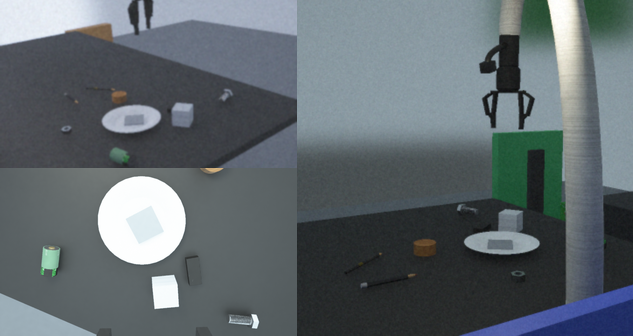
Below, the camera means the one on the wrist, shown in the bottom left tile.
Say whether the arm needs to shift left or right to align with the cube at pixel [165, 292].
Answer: Right, judging by the image.
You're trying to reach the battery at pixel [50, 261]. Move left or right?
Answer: The answer is left.
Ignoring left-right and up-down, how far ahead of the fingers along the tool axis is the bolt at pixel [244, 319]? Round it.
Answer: About 26cm, forward only.
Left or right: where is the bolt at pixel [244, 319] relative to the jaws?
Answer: Right!
